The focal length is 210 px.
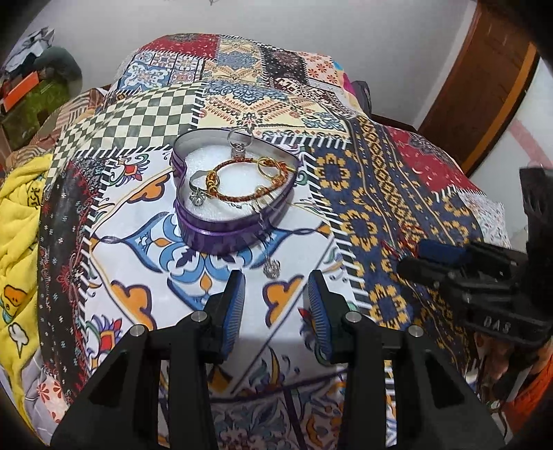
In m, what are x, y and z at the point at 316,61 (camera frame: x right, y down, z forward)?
(0.134, -0.564, 0.574)

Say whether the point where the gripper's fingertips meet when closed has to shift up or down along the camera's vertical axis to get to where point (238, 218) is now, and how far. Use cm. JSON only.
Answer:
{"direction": "up", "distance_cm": 3.8}

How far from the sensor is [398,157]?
0.827ft

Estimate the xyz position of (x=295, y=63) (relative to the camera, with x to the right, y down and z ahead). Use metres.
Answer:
(0.057, -0.509, 0.538)

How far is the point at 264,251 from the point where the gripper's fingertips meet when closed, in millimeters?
23

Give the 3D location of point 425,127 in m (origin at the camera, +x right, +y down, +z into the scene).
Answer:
(1.484, -0.960, 1.579)

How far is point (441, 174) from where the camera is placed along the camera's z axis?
21.3 cm

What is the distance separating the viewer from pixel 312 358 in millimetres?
104

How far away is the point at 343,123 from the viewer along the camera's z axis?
231 mm

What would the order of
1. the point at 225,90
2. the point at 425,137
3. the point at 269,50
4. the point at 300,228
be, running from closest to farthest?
the point at 300,228
the point at 225,90
the point at 269,50
the point at 425,137

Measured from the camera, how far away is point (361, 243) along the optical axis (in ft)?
0.548

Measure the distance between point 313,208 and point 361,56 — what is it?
1668mm

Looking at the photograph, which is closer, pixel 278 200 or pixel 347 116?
pixel 278 200

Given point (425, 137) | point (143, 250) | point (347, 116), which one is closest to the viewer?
point (143, 250)

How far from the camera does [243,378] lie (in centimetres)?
8.8

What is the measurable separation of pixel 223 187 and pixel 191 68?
51.9cm

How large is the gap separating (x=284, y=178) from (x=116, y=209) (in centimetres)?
13.3

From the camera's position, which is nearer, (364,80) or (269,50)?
(269,50)

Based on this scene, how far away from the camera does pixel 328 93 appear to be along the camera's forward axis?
554 millimetres

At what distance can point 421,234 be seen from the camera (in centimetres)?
18.7

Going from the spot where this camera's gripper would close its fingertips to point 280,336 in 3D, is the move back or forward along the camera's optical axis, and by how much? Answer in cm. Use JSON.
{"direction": "back", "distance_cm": 2.1}

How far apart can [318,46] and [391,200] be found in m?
1.461

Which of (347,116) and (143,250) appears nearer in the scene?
(143,250)

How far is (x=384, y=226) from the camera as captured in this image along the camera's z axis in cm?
18.9

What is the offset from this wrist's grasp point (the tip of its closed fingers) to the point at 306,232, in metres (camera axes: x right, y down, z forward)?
(0.022, -0.028, 0.030)

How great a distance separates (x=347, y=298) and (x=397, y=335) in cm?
7.1

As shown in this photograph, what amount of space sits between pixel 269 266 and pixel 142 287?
83 mm
